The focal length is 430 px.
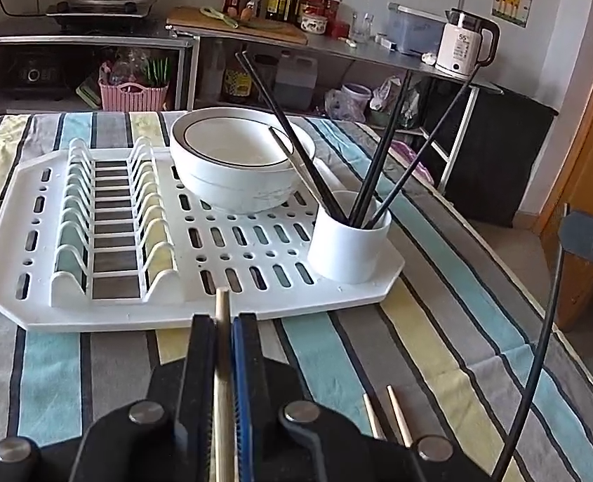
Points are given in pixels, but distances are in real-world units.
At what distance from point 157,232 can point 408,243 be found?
0.288m

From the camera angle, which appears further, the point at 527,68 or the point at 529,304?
the point at 527,68

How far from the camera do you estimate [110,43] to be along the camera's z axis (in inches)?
43.12

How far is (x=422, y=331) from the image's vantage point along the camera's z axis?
38.7 centimetres

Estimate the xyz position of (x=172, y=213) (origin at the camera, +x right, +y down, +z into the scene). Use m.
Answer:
(-0.128, -0.028, 0.435)

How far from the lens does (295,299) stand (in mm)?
368

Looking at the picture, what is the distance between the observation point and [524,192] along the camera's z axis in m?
2.059

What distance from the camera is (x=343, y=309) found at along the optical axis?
1.271 feet

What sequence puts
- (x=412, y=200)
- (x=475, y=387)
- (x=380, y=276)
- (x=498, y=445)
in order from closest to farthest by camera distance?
(x=498, y=445), (x=475, y=387), (x=380, y=276), (x=412, y=200)

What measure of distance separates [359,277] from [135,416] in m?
0.335

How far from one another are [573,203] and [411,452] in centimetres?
221.9

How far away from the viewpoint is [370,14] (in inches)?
63.47

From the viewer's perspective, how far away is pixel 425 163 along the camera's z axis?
69.67 inches

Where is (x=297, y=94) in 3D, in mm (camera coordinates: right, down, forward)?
(14, -573, 1636)

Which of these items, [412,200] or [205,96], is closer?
[412,200]

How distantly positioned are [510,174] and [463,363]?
6.303ft

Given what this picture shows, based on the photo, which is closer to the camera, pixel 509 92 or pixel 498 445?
pixel 498 445

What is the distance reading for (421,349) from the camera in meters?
0.369

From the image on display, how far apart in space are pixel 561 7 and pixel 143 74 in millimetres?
2025

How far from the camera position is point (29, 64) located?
46.29 inches

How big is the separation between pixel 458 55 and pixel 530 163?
3.035ft

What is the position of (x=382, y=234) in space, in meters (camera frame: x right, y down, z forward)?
(0.076, -0.005, 0.378)

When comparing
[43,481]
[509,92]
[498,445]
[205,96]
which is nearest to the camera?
[43,481]
